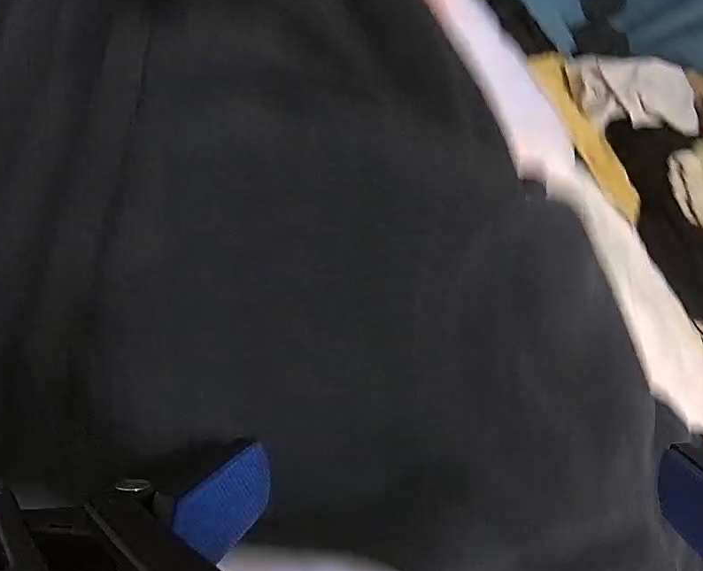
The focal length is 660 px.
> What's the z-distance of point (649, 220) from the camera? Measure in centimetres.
106.4
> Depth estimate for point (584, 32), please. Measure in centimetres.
123.9
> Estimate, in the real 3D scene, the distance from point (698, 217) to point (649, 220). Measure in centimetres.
8.8
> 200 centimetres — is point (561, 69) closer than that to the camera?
Yes
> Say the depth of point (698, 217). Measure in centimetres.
102.9
